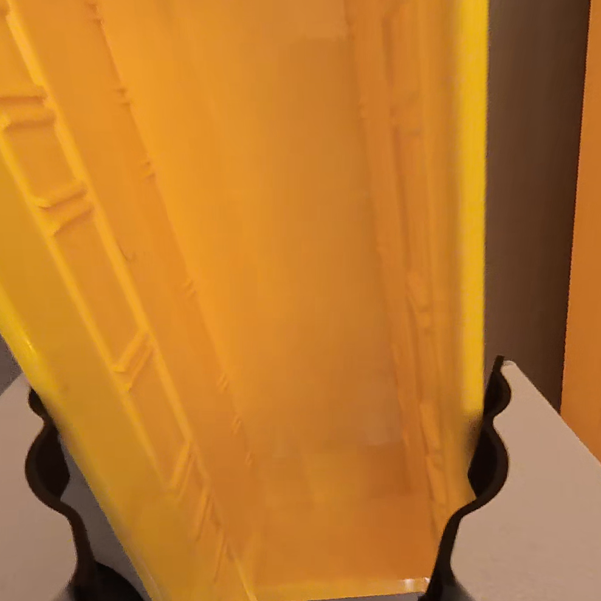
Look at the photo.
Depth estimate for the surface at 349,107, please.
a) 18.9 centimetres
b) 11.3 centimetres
a) 18.9 centimetres
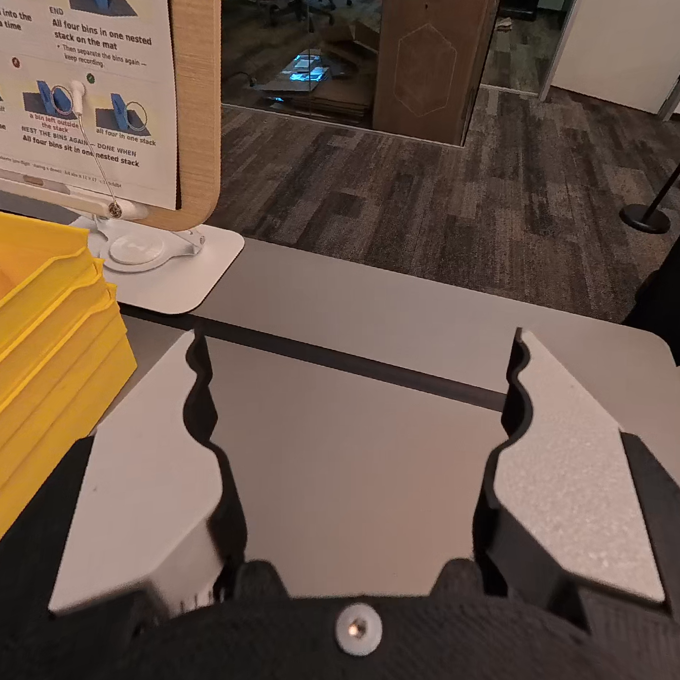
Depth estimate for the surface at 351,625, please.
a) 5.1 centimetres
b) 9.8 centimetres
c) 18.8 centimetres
a) 5.1 centimetres
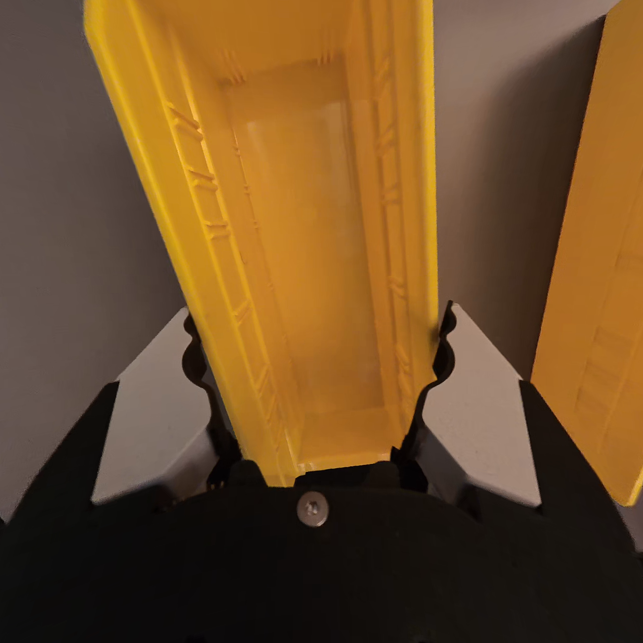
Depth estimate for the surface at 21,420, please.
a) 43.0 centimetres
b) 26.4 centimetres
b) 26.4 centimetres
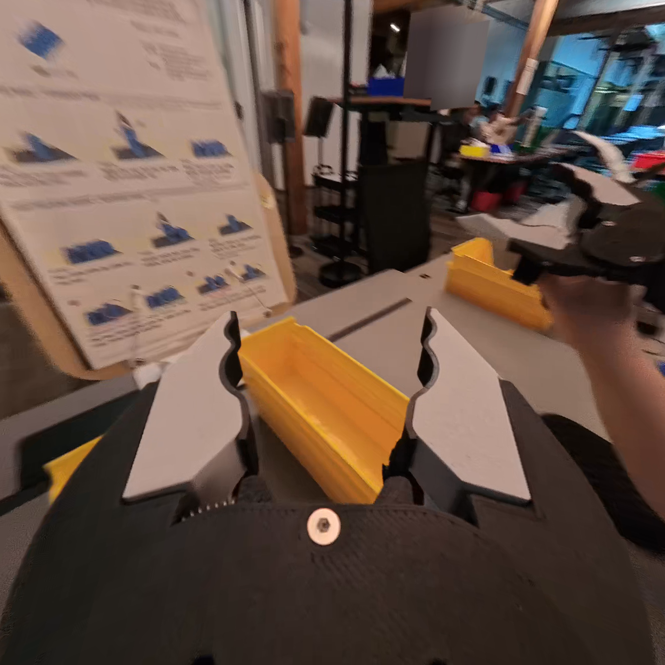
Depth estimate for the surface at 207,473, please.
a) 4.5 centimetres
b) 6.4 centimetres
b) 6.4 centimetres
